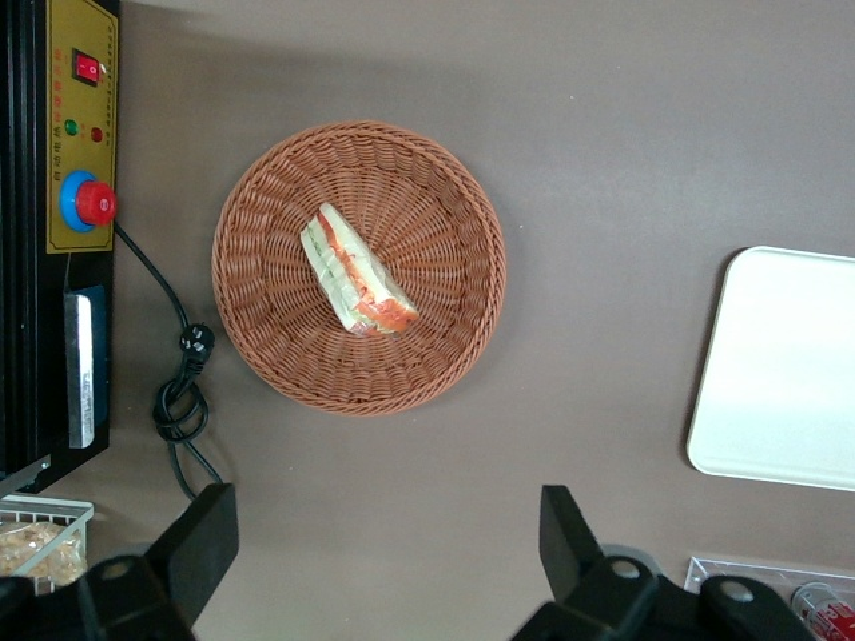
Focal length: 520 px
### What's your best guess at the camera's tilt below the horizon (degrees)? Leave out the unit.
81

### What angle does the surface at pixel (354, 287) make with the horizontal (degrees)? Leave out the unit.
41

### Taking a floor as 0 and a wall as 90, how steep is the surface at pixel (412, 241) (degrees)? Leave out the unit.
4

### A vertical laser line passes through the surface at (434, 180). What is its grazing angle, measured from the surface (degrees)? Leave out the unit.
28

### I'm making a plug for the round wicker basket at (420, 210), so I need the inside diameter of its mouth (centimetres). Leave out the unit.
27.2

